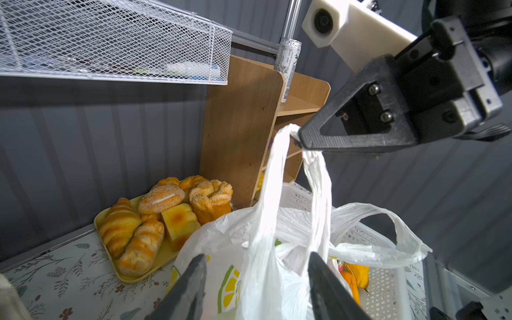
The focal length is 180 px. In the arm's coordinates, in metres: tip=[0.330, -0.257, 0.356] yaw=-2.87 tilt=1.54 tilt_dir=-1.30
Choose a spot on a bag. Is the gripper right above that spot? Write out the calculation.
Bag: pixel (244, 277)
Going straight down, the gripper lands at: (245, 296)
Error right in the picture ~ -0.002 m
Error up in the picture ~ 0.007 m
Picture right, in the arm's axes = (cos(yaw), sin(yaw)) = (cos(-2.87), sin(-2.87)) = (-0.963, -0.268)
Picture up, in the arm's axes = (-sin(yaw), cos(yaw)) = (0.268, -0.963)
Move = error right * picture right + error up * picture up = -0.002 * (-0.963, -0.268) + 0.007 * (0.268, -0.963) = (0.004, -0.006) m
Goal = tip + move = (0.330, -0.257) + (0.004, -0.006) = (0.334, -0.263) m
Length of the move = sqrt(0.004**2 + (-0.006)**2) = 0.007 m
Lined up (within 0.02 m)? 0.007 < 0.02, so yes
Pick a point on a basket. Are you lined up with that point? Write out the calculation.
Basket: pixel (384, 304)
Going straight down, the gripper lands at: (245, 296)
Error right in the picture ~ 0.326 m
Error up in the picture ~ 0.134 m, ignoring height (the point only appears below the landing spot because of the viewpoint)
Picture right, in the arm's axes = (cos(yaw), sin(yaw)) = (cos(-2.87), sin(-2.87)) = (-0.963, -0.268)
Picture up, in the arm's axes = (-sin(yaw), cos(yaw)) = (0.268, -0.963)
Move = error right * picture right + error up * picture up = 0.326 * (-0.963, -0.268) + 0.134 * (0.268, -0.963) = (-0.278, -0.216) m
Goal = tip + move = (0.330, -0.257) + (-0.278, -0.216) = (0.052, -0.473) m
Length of the move = sqrt((-0.278)**2 + (-0.216)**2) = 0.352 m
Lined up (within 0.02 m)? 0.352 >= 0.02, so no
